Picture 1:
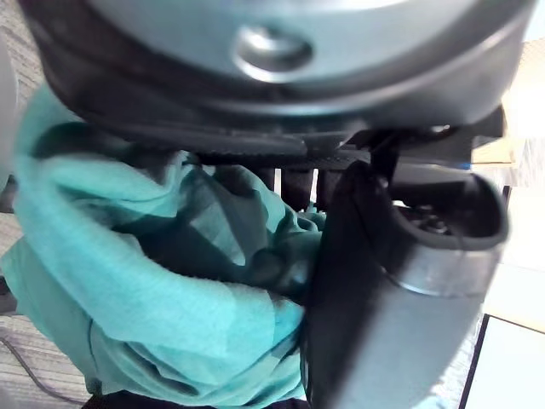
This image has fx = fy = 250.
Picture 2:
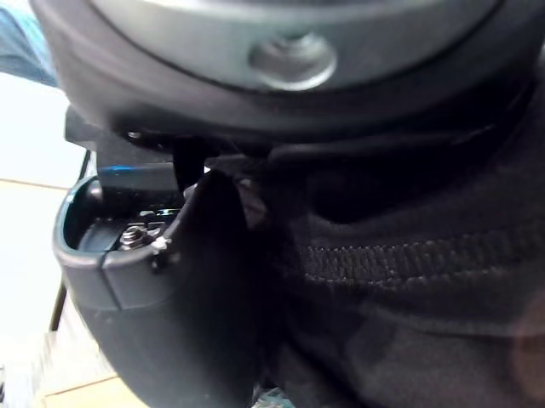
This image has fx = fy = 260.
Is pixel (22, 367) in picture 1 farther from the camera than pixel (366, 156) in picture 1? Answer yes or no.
yes
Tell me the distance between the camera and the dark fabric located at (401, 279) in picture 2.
Maybe 2.9 inches.
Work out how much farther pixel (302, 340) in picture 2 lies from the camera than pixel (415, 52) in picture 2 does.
Around 1.9 inches deeper.
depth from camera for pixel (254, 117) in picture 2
Roughly 2.1 inches from the viewpoint.
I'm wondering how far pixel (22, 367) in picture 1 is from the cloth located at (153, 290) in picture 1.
About 29.9 inches apart.
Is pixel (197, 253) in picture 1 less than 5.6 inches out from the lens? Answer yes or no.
yes
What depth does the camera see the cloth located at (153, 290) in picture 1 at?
Maybe 2.3 inches.
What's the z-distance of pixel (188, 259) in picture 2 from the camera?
It's about 2.4 inches away.
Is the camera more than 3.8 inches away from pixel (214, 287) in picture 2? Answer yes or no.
no
